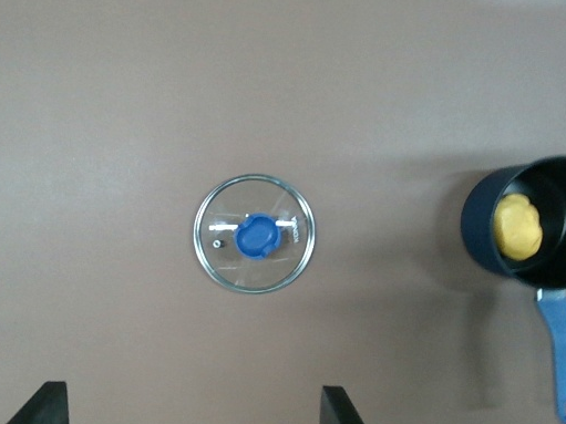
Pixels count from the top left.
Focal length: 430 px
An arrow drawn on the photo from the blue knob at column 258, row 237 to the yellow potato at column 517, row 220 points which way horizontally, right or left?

Right.

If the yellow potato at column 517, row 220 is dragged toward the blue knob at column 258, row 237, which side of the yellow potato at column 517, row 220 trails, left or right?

Right.

